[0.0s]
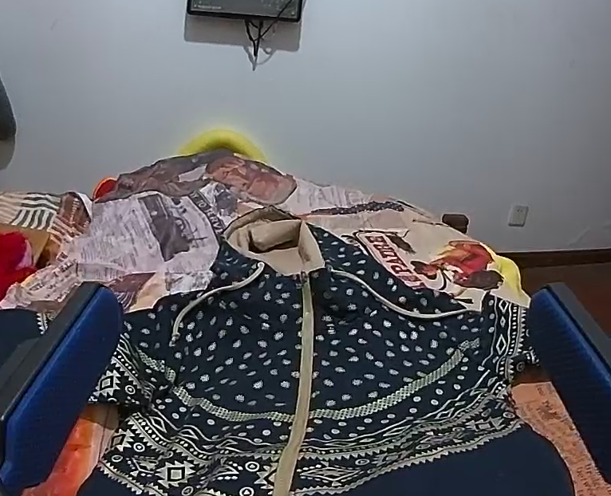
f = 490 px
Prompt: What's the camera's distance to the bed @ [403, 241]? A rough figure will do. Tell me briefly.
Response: I'd say 3 feet.

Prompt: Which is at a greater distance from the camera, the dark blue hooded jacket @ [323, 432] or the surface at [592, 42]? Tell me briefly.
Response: The surface at [592, 42] is further.

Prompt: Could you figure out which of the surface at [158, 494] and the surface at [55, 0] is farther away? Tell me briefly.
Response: The surface at [55, 0] lies farther out.

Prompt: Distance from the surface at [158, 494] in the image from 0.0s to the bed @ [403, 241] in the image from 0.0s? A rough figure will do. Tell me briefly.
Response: Looks like 2 feet.

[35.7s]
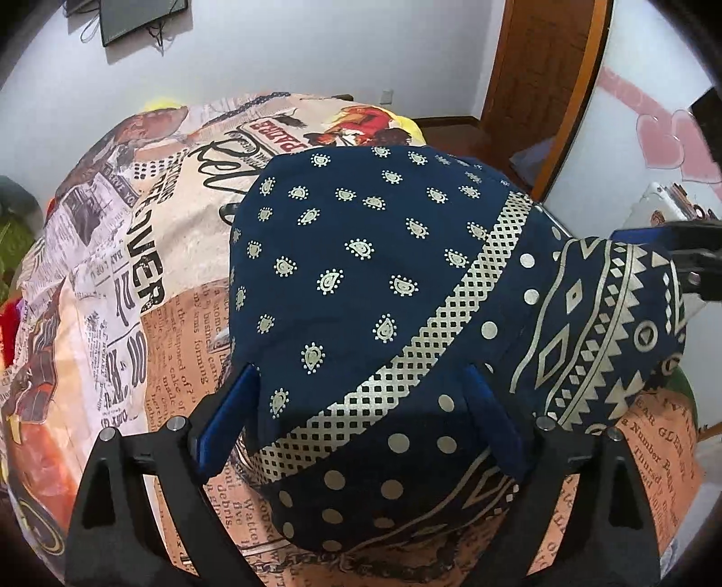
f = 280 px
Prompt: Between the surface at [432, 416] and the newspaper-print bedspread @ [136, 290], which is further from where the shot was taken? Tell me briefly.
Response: The newspaper-print bedspread @ [136, 290] sits farther back.

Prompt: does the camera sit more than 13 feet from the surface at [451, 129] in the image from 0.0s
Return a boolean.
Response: False

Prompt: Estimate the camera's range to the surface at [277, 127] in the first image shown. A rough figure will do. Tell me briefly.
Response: 6 feet, roughly.

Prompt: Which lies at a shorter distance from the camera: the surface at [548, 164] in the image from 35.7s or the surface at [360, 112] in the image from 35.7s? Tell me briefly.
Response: The surface at [360, 112] in the image from 35.7s is in front.

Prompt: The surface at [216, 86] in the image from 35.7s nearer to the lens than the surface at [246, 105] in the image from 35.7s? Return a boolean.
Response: False

